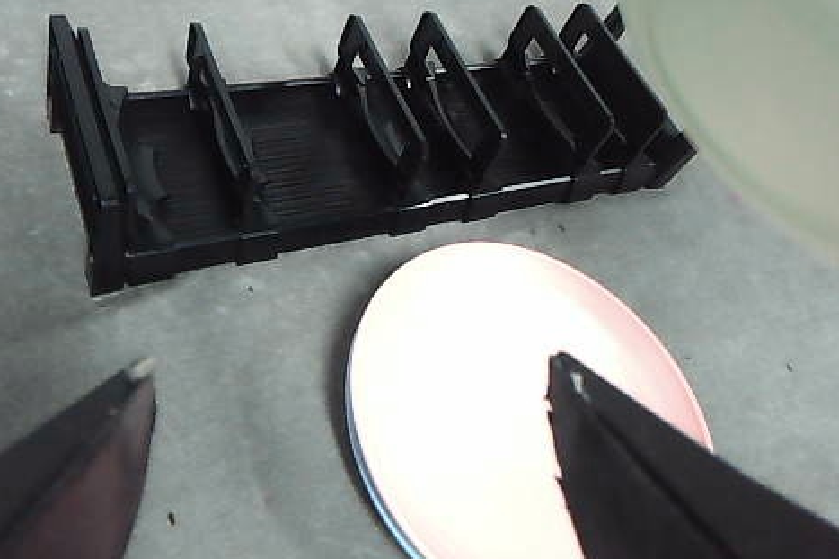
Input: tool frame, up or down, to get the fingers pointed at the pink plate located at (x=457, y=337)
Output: down
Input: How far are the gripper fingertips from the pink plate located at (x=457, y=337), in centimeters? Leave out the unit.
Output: 33.9
